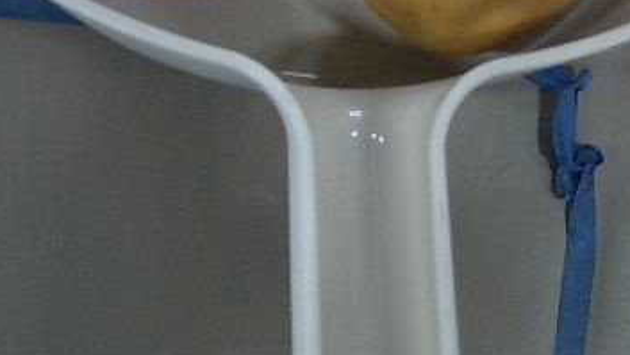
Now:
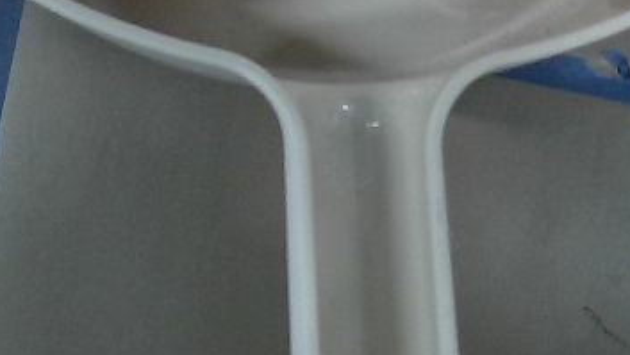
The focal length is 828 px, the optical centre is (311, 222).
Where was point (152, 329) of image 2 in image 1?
[0, 327]
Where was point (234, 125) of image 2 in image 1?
[49, 122]
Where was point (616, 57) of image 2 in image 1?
hidden
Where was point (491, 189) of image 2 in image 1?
hidden
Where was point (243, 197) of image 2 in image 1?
[68, 189]
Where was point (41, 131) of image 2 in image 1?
out of view
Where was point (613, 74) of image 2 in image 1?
hidden
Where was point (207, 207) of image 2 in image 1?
[35, 204]
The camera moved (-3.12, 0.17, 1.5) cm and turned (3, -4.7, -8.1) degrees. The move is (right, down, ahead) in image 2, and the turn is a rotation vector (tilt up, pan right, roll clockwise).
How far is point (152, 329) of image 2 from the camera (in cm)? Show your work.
Match in image 1: (0, 327)
Lens distortion: small
With the camera's turn undone = (0, 327) rotated by (-3, 4.7, 8.1) degrees = (59, 328)
Parallax in x = 59 - 152 = -93 px
Pixels from centre = 59 - 311 = -252 px
Depth = (focal length · move right - pixels from centre · move ahead) / parallax = (828 · (-3.12) - (-252) · 1.5) / (-93) = (-2583.36 - (-378)) / (-93) = -2205.36 / (-93) = 23.7 cm
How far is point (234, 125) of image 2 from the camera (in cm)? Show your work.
Match in image 1: (49, 122)
Lens distortion: small
With the camera's turn undone = (49, 122) rotated by (-3, 4.7, 8.1) degrees = (136, 137)
Parallax in x = 136 - 234 = -98 px
Pixels from centre = 136 - 311 = -175 px
Depth = (focal length · move right - pixels from centre · move ahead) / parallax = (828 · (-3.12) - (-175) · 1.5) / (-98) = (-2583.36 - (-262.5)) / (-98) = -2320.86 / (-98) = 23.7 cm
